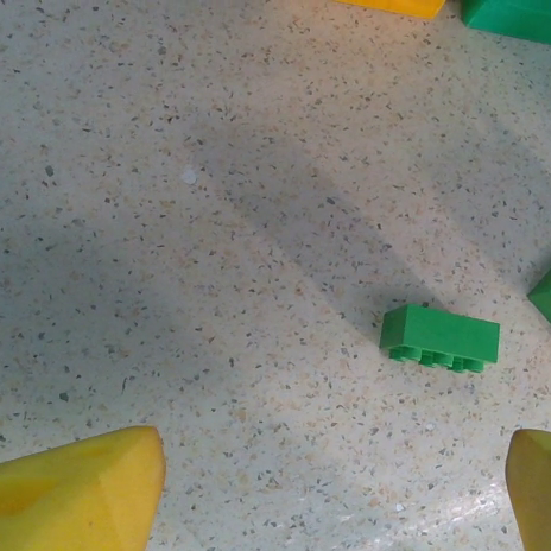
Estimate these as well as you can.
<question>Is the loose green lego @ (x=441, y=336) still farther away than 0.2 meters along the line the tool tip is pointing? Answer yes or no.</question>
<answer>No.</answer>
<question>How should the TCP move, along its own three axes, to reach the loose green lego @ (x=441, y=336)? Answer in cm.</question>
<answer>Right 4.8 centimeters, down 4.4 centimeters and forward 11.1 centimeters.</answer>
